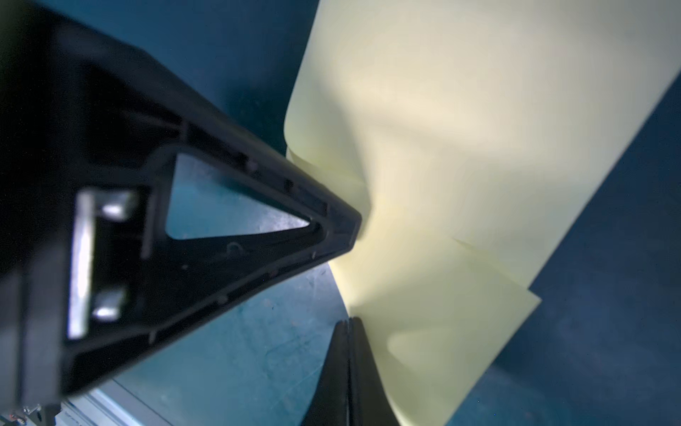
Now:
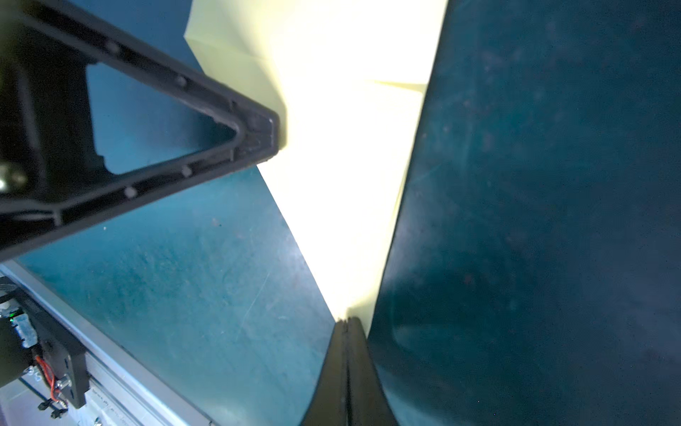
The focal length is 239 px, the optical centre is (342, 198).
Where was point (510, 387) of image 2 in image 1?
out of view
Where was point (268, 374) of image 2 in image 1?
out of view
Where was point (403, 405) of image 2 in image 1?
out of view
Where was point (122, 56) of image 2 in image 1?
moved
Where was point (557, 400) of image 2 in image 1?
out of view
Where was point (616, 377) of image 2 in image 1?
out of view
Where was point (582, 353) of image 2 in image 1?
out of view
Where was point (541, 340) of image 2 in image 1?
out of view
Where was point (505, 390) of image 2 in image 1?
out of view
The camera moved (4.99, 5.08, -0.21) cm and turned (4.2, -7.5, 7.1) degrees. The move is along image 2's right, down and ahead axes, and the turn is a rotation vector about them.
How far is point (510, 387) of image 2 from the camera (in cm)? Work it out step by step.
Match in image 1: out of view, so can't triangulate
Estimated depth ≈ 7.8 cm
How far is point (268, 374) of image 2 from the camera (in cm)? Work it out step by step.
Match in image 1: out of view, so can't triangulate
Estimated depth ≈ 12.5 cm
